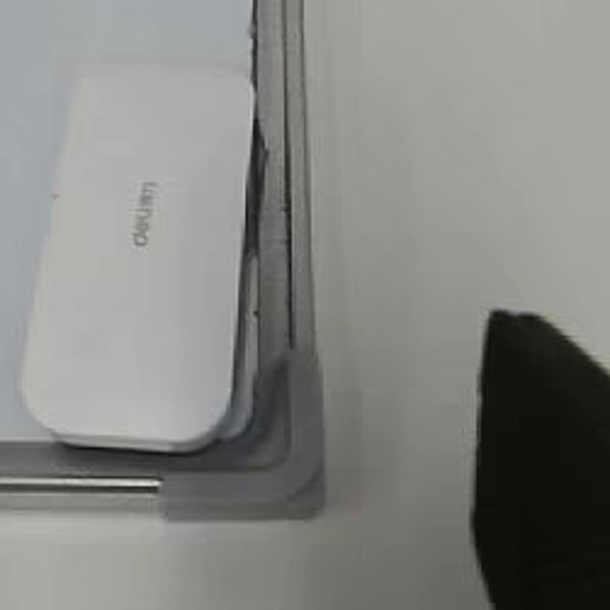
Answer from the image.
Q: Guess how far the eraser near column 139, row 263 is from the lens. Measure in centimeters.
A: 34.6 centimeters
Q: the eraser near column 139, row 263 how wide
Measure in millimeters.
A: 59 millimeters
